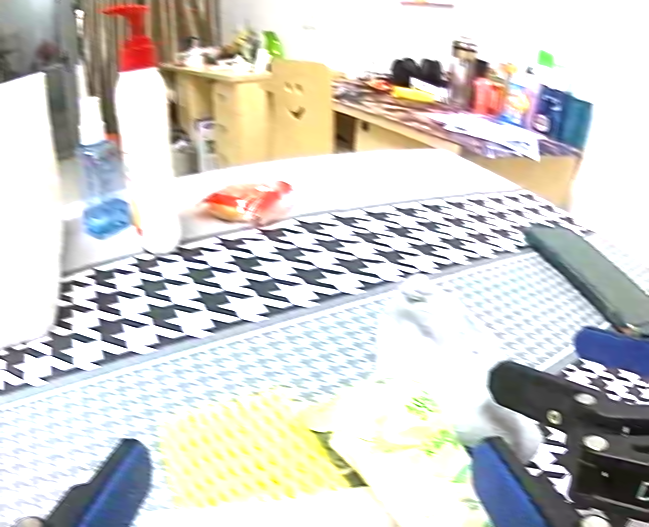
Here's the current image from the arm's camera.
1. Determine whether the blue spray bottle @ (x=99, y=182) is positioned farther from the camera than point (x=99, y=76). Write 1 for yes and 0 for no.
0
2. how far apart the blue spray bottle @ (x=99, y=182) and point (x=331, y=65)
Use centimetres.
~190.4cm
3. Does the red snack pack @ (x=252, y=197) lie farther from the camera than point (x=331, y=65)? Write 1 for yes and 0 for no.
0
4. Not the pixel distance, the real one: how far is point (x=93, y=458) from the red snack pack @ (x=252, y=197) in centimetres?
~25.1cm
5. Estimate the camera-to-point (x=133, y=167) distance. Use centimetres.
~26.9cm
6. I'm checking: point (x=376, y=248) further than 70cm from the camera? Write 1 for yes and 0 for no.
0
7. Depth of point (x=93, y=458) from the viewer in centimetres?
~15.2cm
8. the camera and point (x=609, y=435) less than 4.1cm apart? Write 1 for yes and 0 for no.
0
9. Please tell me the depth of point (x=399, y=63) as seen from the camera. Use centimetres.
~123.0cm
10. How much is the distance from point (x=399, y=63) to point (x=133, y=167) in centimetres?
~120.0cm
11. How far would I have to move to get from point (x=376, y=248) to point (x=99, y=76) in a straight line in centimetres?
~354.9cm
